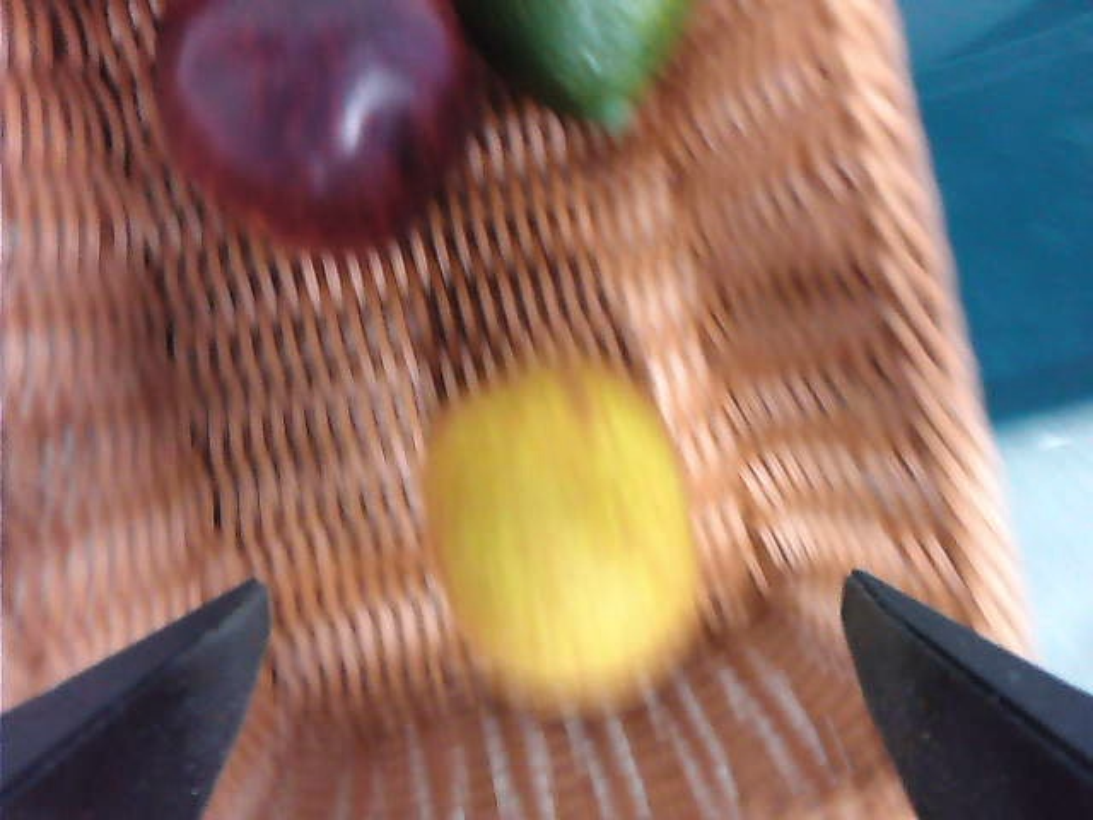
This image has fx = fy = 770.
width across the yellow-brown fruit @ (562, 532) ... 5.5 centimetres
